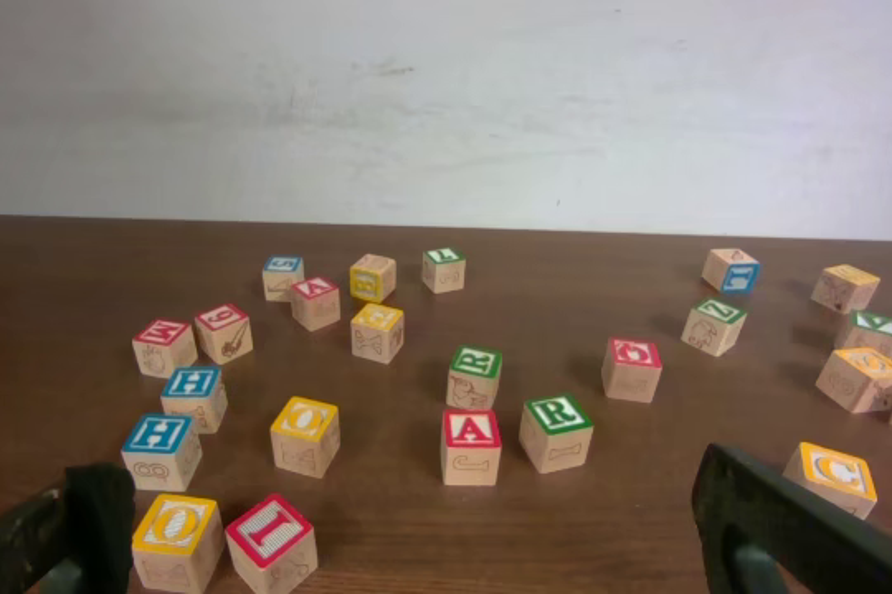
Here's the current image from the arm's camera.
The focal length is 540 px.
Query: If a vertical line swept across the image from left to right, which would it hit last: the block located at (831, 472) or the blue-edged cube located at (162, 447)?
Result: the block
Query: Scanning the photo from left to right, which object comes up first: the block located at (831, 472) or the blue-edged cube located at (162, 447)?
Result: the blue-edged cube
